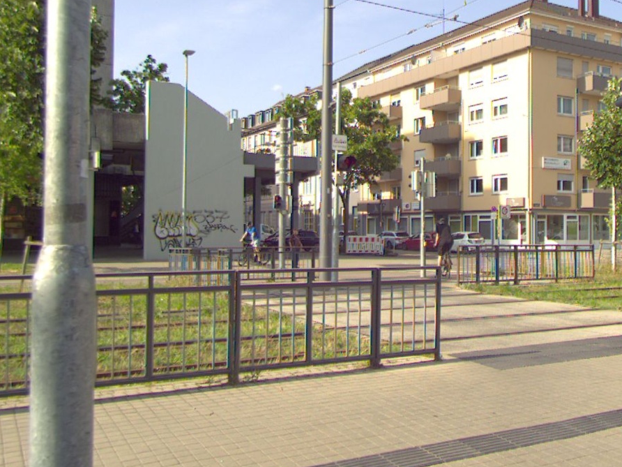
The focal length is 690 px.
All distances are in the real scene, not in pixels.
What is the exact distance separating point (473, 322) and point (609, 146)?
47.2 feet

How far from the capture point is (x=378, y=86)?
64.8 metres

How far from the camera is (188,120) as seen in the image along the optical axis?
34.0 m

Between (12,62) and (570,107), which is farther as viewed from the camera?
(570,107)

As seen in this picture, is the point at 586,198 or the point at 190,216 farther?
the point at 586,198

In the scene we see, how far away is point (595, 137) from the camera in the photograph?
2157 centimetres

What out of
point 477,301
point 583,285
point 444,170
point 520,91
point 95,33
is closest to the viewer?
point 477,301

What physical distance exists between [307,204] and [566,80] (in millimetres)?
37182

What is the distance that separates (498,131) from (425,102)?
27.2 ft

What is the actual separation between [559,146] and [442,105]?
39.4ft

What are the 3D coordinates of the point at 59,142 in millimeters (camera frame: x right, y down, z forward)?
(-661, -232, 1868)

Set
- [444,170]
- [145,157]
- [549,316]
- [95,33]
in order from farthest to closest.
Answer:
[444,170]
[145,157]
[95,33]
[549,316]

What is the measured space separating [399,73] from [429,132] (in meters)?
8.17

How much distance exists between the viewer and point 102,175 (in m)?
48.1

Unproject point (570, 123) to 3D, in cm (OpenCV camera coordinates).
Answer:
(1932, -789, 4952)

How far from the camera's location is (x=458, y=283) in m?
15.8

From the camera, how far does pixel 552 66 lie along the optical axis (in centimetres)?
4882

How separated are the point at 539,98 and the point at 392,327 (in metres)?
43.2

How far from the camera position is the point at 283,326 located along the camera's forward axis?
9788 mm

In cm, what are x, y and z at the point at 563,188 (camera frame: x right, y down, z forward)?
(1872, -314, 4931)

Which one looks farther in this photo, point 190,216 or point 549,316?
point 190,216

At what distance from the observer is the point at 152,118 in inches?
1310

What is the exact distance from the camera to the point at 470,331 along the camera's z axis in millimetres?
8944
